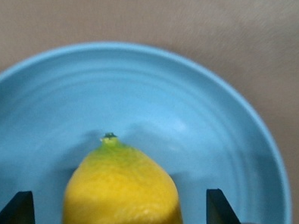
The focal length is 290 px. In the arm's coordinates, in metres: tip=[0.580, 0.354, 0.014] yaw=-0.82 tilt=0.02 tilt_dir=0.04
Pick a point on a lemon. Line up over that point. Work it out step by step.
Lemon: pixel (124, 208)
Where the gripper would land: (121, 194)
Gap right in the picture ≈ 0.002 m
Gap up in the picture ≈ 0.010 m (as if seen from straight overhead; perspective puts the point's pixel below the landing spot)
Picture right, in the arm's axes = (cos(yaw), sin(yaw)) = (cos(-0.82), sin(-0.82)) = (0.682, -0.731)
Picture up, in the arm's axes = (-sin(yaw), cos(yaw)) = (0.731, 0.682)
Move = gap right × picture right + gap up × picture up = 0.002 × (0.682, -0.731) + 0.010 × (0.731, 0.682) = (0.009, 0.005) m
Goal = tip + move = (0.580, 0.354) + (0.009, 0.005) = (0.589, 0.359) m
Length of the move = √(0.009² + 0.005²) = 0.010 m
Already lined up (within 0.02 m)? 0.010 < 0.02, so yes
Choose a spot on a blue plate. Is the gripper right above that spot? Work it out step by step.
Blue plate: pixel (101, 94)
Where the gripper would land: (121, 194)
Gap right in the picture ≈ -0.010 m
Gap up in the picture ≈ 0.055 m
Picture right, in the arm's axes = (cos(yaw), sin(yaw)) = (cos(-0.82), sin(-0.82)) = (0.682, -0.731)
Picture up, in the arm's axes = (-sin(yaw), cos(yaw)) = (0.731, 0.682)
Move = gap right × picture right + gap up × picture up = -0.010 × (0.682, -0.731) + 0.055 × (0.731, 0.682) = (0.033, 0.045) m
Goal = tip + move = (0.580, 0.354) + (0.033, 0.045) = (0.613, 0.399) m
Length of the move = √(0.033² + 0.045²) = 0.056 m
Lined up (within 0.02 m)? 0.056 ≥ 0.02, so no
